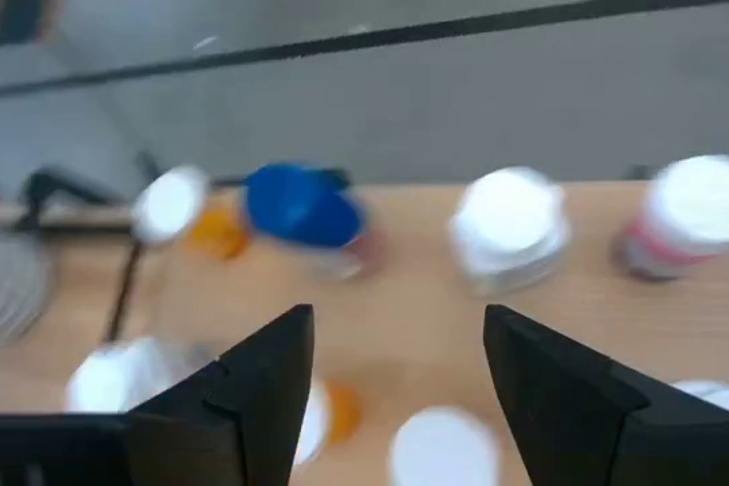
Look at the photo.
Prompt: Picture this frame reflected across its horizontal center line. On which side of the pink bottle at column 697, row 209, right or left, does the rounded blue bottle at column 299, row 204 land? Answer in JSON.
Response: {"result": "left"}

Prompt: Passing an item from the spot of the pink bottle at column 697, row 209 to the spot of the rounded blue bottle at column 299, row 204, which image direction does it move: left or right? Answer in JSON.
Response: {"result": "left"}

